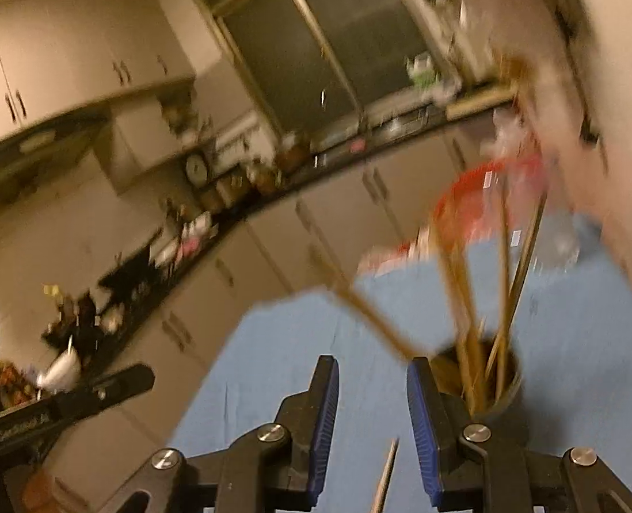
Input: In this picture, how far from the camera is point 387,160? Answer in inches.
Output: 56.7
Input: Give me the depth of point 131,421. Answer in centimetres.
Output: 96.7
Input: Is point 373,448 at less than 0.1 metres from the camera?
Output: No
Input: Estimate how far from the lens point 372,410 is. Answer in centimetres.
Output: 37.8
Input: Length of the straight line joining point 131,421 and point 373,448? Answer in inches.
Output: 39.2
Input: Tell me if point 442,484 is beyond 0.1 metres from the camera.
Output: No
